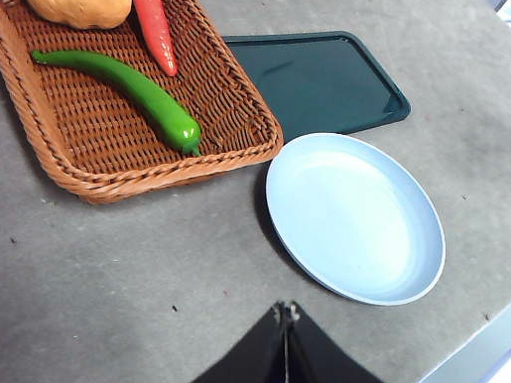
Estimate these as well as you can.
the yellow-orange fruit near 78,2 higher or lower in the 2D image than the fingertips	Higher.
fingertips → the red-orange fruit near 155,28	39.6 cm.
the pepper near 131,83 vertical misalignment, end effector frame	5.0 cm up.
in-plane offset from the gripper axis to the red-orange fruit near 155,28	12.7 cm to the left / 9.8 cm up.
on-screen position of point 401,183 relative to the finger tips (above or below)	Above.
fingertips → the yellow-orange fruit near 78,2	39.6 cm.
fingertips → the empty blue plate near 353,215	34.6 cm.
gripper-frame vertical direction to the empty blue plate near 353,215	Down.
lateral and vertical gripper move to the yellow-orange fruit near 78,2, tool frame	18.4 cm to the left / 11.7 cm up.
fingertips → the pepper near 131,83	32.8 cm.
